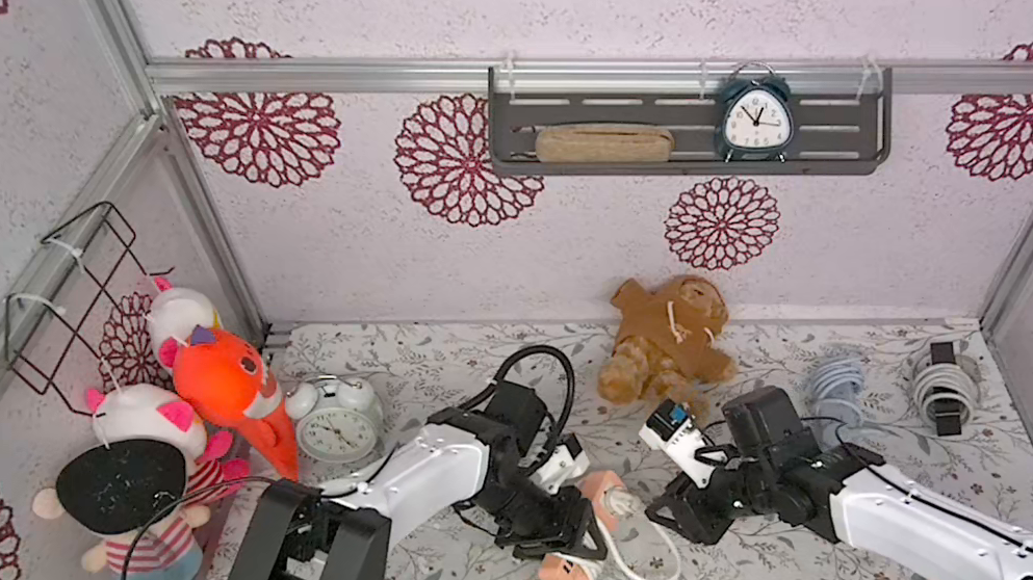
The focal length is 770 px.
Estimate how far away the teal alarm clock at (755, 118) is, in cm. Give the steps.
Actual span ≈ 9.6 cm
Edges: (755, 77), (755, 160)
Span in pixels = 160 − 77 = 83 px
Distance = focal length × actual span / span in pixels = 770 × 9.6 / 83 = 89.1 cm
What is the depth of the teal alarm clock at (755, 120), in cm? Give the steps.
Actual span ≈ 9.9 cm
Edges: (713, 120), (797, 120)
Span in pixels = 797 − 713 = 84 px
Distance = focal length × actual span / span in pixels = 770 × 9.9 / 84 = 90.8 cm
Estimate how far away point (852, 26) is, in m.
0.923
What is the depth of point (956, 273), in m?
1.212
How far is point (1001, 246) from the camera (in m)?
1.182
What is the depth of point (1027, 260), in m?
1.154
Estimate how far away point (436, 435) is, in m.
0.685
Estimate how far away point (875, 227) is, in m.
1.159
